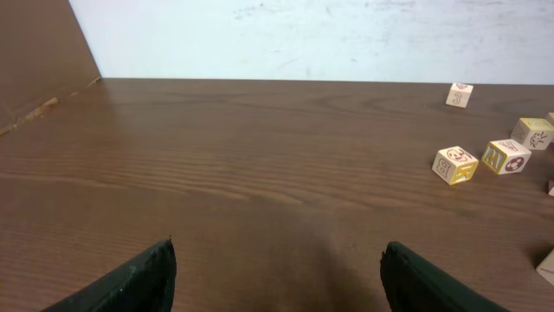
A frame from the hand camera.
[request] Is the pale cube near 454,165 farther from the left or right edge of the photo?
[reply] left
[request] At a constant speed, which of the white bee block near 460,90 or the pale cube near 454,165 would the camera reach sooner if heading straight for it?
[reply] the pale cube
